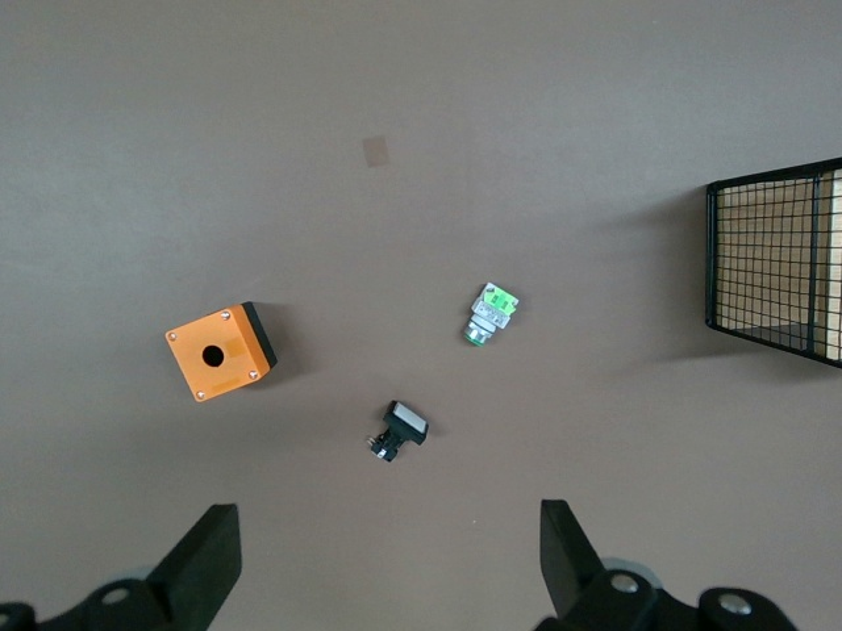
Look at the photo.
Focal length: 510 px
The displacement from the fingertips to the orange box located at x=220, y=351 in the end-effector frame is 0.189 m left, 0.004 m up and 0.331 m forward.
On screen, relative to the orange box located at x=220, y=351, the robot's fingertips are lower.
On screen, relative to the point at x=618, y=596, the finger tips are higher.
